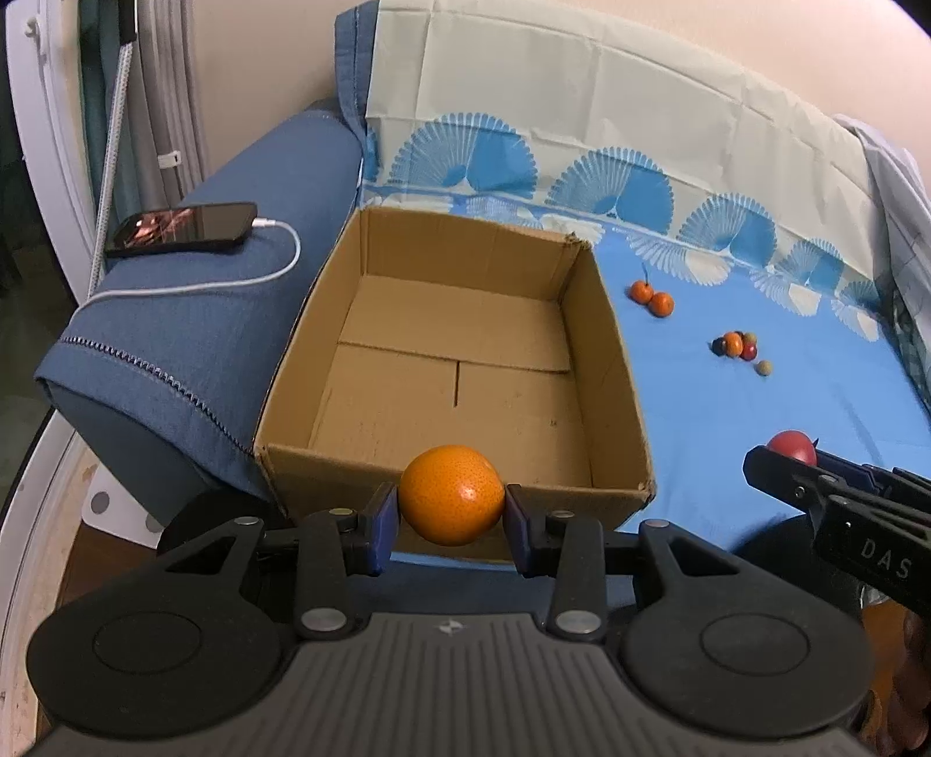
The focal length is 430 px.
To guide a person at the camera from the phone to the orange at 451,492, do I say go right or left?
right
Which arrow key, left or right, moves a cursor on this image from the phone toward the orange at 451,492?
right
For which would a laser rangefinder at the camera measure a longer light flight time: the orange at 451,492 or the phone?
the phone
